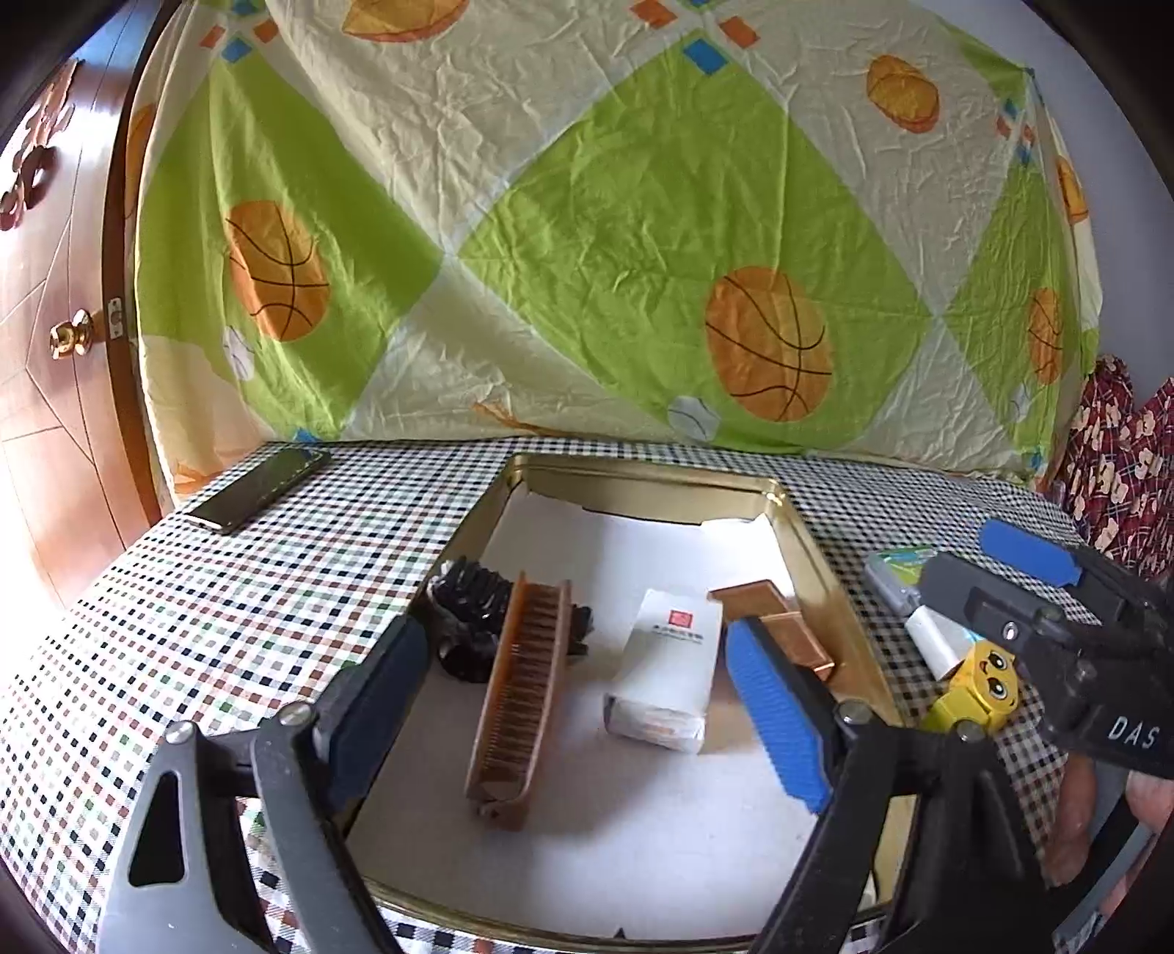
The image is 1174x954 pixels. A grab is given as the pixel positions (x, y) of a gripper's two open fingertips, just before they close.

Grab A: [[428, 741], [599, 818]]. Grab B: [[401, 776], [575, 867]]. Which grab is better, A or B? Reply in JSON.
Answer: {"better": "A", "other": "slips"}

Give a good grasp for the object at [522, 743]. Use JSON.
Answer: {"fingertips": [[467, 702], [586, 723]]}

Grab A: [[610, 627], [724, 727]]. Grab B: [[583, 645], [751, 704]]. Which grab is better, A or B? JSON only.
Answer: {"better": "A", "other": "blocked"}

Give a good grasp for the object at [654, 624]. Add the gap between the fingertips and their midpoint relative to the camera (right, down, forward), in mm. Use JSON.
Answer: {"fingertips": [[600, 660], [729, 690]], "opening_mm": 62, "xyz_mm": [41, 80, 191]}

